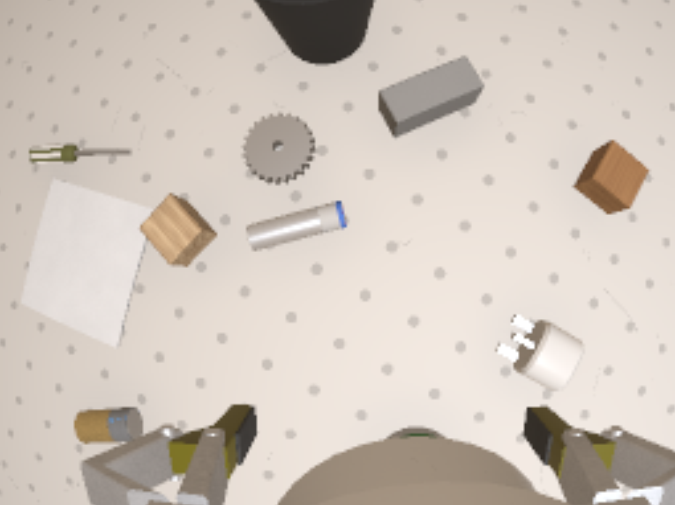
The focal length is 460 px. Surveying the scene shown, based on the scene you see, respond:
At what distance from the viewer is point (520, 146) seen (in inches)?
12.25

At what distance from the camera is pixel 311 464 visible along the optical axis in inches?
12.04

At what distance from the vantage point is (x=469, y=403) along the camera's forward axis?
301 mm

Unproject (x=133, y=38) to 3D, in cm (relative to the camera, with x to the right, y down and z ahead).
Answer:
(-17.4, -18.5, 34.2)

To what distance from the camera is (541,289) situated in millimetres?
303

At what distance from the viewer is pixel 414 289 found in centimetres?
30.9

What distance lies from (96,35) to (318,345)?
1.084ft

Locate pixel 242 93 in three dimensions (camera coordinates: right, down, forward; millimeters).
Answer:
(-72, -119, 329)

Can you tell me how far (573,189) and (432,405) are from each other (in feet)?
0.614

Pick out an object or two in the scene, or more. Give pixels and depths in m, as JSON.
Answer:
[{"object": "gear", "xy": [281, 159], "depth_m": 0.311}, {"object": "cube", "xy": [612, 178], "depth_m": 0.270}, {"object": "battery", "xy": [297, 226], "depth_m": 0.300}, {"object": "plug", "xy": [543, 352], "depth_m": 0.263}, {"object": "block", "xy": [178, 231], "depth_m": 0.291}]

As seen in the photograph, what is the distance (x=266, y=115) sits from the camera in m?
0.327

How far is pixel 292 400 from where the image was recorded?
31.0 cm

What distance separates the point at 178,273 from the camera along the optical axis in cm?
32.3
